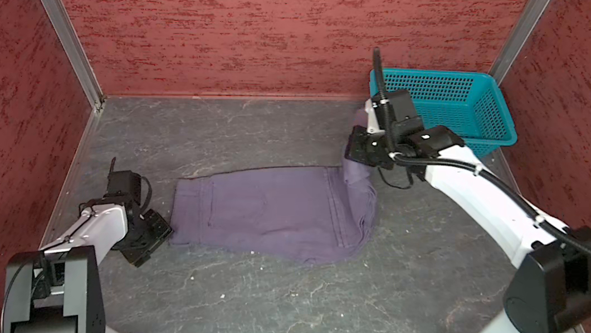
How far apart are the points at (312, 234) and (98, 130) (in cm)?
68.0
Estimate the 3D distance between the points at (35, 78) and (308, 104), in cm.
73.2
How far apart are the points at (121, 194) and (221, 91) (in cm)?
59.0
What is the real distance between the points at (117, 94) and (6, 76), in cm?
42.0
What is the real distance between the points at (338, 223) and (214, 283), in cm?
31.6
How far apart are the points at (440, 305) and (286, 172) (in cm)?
46.8
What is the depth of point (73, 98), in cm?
114.9
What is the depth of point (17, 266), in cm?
45.9
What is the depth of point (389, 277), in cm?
89.7
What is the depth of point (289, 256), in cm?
91.4
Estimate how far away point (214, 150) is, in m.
1.119
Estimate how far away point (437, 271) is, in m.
0.903
